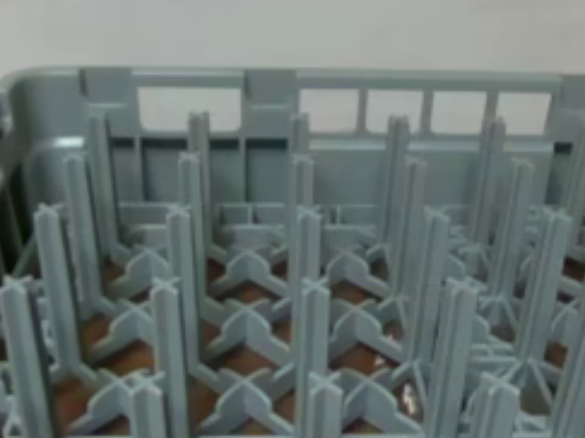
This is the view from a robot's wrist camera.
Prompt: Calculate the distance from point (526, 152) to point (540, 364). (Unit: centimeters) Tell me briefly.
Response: The distance separating point (526, 152) and point (540, 364) is roughly 15.2 cm.

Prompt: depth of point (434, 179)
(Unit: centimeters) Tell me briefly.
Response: From where the picture was taken, point (434, 179) is about 46.3 cm away.

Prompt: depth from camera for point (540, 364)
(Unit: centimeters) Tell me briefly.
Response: Measured from the camera, point (540, 364) is 35.6 cm away.

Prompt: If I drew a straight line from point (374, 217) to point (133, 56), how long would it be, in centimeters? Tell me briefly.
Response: The distance from point (374, 217) to point (133, 56) is 24.1 cm.

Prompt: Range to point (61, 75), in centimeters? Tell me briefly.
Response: The distance from the camera to point (61, 75) is 43.1 cm.

